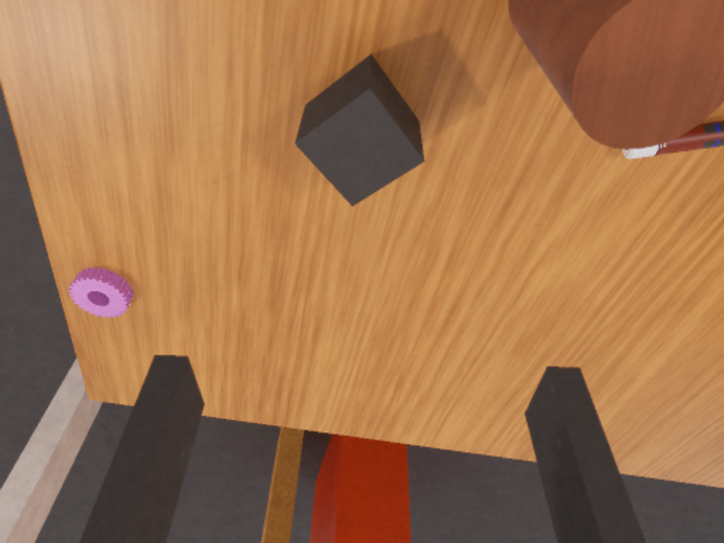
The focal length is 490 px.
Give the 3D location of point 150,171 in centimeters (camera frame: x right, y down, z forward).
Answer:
(-10.3, -4.9, 23.9)

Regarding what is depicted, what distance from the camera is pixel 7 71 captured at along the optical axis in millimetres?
208

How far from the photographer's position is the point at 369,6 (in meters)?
0.187

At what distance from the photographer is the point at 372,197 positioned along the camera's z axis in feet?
0.804

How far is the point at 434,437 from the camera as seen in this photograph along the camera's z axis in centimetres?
39.7

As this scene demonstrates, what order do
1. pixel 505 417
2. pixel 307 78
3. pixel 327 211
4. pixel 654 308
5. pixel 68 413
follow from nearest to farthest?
pixel 307 78, pixel 327 211, pixel 654 308, pixel 505 417, pixel 68 413

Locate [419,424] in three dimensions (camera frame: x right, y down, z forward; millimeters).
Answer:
(45, 120, 385)

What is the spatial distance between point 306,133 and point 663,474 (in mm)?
438

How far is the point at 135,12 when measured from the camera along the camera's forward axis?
0.191m

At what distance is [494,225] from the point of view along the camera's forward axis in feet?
0.835

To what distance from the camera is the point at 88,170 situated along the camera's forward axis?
239 millimetres

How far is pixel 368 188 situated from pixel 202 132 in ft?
0.277

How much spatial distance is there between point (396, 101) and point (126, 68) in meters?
0.114

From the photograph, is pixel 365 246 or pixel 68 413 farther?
pixel 68 413

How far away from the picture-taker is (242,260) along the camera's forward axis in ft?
0.905

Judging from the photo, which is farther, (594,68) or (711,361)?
(711,361)

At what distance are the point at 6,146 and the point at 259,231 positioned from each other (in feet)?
3.864
